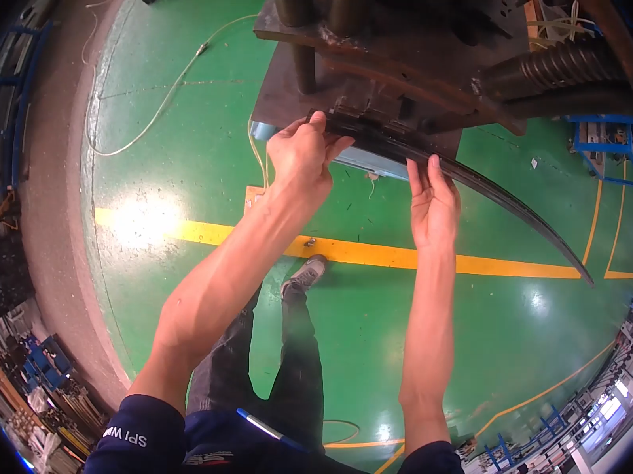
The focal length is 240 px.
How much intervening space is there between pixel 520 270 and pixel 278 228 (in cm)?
154.9

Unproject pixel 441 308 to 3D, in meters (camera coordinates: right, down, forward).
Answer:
(0.168, 0.097, 0.288)

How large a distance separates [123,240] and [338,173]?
120.1 cm

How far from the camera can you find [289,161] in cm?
22.1

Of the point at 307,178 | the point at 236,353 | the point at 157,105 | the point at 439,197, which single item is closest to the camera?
the point at 307,178

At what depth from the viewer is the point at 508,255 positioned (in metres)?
1.209

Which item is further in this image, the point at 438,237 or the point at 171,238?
the point at 171,238

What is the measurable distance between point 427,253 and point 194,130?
1.070 metres

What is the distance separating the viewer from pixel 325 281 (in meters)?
1.156

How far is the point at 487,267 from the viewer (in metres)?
1.083

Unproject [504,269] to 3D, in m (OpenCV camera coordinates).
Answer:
(1.083, 0.195, 1.092)

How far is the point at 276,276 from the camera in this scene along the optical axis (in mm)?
1136

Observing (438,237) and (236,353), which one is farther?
(236,353)

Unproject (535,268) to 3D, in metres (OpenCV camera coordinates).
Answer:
(1.432, 0.221, 1.093)

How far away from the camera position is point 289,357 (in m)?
0.637

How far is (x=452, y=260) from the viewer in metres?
0.287

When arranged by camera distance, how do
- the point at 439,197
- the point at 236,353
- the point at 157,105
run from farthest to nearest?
the point at 157,105
the point at 236,353
the point at 439,197

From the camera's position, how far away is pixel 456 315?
125.9 cm

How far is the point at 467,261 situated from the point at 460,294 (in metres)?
0.233

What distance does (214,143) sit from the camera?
0.948m

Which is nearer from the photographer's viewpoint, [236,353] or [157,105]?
[236,353]

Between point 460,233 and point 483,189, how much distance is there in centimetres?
90.6

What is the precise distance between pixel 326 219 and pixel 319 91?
30.70 inches
